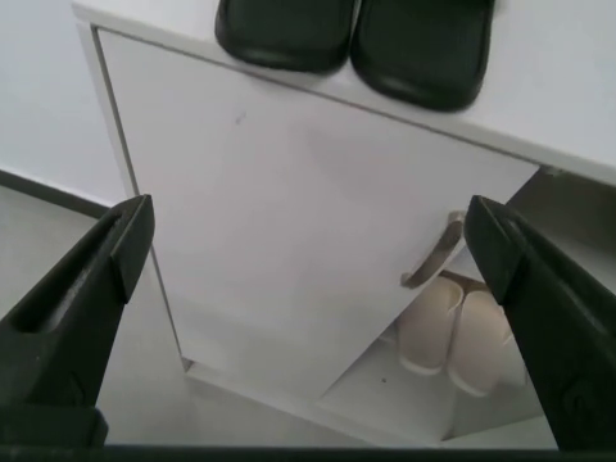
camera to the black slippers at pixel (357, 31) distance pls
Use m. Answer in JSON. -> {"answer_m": 0.228}
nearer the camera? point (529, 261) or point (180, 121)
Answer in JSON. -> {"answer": "point (529, 261)"}
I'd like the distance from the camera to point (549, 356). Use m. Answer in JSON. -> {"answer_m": 0.093}
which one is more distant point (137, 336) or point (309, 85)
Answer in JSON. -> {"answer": "point (137, 336)"}
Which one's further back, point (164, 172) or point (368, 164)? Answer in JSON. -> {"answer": "point (164, 172)"}
